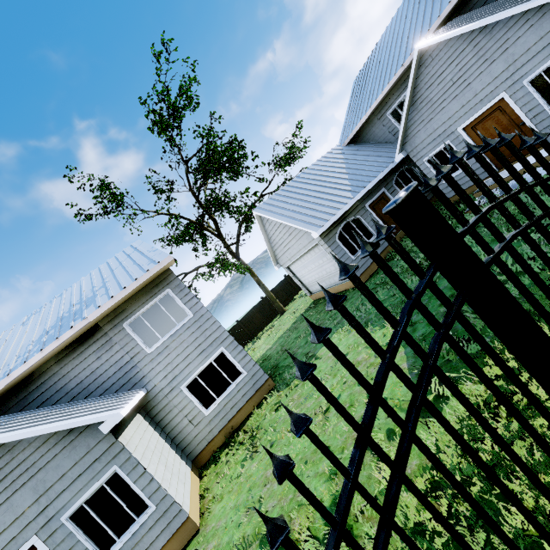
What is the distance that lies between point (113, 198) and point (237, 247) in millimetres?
9273

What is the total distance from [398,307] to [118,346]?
9.39 metres

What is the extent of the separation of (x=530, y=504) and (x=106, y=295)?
11.2 metres

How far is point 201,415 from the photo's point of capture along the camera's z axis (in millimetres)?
9758

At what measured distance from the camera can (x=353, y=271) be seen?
1.62m

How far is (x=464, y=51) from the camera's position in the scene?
9.01m

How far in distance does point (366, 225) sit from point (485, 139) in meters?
11.9

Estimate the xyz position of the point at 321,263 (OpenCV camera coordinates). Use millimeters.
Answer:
(2504, -620, 14703)

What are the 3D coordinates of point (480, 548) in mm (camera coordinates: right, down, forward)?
(2156, 2867, 2881)

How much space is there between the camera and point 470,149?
7.13 ft

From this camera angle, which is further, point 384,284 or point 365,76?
point 365,76

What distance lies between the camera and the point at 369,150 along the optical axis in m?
16.2

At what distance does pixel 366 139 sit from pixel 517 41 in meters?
9.14

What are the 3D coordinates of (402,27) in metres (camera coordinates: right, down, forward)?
(6.48, -12.55, 13.97)

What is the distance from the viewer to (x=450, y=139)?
1095 centimetres

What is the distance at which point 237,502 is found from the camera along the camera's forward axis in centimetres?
639

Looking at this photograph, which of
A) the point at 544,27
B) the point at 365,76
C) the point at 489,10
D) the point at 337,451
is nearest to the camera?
the point at 337,451

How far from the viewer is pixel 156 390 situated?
9.55 m

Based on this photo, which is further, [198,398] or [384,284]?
[384,284]

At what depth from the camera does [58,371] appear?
29.3 feet

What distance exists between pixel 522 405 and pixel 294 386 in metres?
6.62

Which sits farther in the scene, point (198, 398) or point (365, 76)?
point (365, 76)

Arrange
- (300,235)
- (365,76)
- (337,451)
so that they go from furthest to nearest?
(365,76), (300,235), (337,451)
